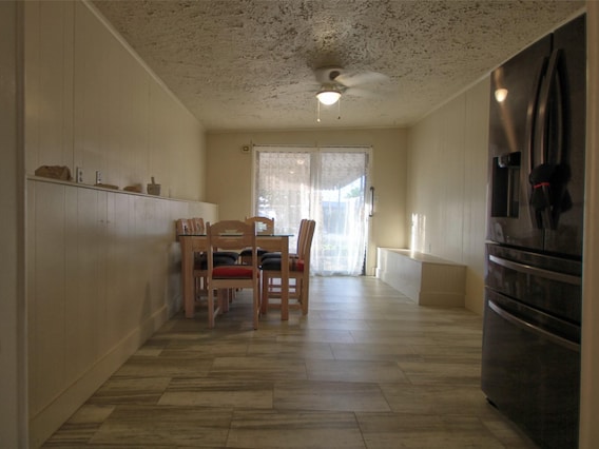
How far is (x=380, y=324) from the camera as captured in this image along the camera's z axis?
118 inches

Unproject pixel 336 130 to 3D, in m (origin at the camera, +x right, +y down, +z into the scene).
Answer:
(0.62, -1.55, 5.45)

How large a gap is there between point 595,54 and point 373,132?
4.95 meters

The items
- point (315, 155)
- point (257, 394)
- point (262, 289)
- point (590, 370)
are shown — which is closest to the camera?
point (590, 370)

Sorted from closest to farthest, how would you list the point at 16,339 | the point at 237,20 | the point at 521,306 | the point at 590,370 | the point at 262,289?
the point at 590,370 → the point at 16,339 → the point at 521,306 → the point at 237,20 → the point at 262,289

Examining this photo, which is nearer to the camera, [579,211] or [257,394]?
[579,211]

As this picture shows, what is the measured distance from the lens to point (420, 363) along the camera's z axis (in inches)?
85.4

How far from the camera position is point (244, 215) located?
5590mm

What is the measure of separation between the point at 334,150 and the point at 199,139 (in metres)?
2.11

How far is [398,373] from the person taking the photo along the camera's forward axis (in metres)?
2.02

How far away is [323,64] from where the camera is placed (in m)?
2.99

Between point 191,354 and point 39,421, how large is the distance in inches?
37.9

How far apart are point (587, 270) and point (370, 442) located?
3.74 ft

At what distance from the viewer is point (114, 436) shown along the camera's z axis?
1459 millimetres

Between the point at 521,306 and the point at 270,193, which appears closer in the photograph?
the point at 521,306

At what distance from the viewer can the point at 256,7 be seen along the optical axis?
2.17 metres

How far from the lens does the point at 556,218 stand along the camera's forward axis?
119cm

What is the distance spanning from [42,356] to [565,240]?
207 cm

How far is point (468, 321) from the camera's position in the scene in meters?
3.06

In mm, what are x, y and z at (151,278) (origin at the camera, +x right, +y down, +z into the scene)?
(-1169, 430, 2700)

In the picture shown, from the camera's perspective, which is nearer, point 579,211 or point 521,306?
point 579,211

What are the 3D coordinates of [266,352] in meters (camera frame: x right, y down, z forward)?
(-0.23, 0.89, 2.34)

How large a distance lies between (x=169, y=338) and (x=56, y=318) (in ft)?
3.90
